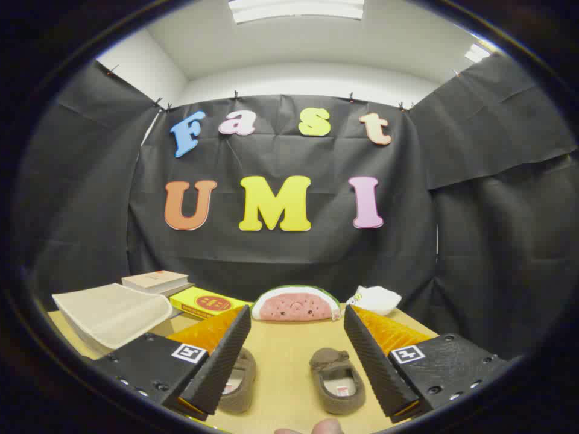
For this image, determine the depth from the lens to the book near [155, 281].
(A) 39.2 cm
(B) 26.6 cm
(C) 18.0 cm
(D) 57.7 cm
(D)
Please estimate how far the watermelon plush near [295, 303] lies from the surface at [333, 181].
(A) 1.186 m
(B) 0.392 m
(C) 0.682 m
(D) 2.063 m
(C)
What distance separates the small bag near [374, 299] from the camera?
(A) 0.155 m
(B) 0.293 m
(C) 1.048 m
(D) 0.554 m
(D)
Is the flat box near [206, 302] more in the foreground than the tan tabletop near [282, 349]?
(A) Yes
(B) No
(B)
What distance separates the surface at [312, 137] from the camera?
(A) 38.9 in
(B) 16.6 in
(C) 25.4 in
(A)
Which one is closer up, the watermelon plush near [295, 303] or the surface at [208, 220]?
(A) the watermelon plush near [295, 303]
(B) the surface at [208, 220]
(A)
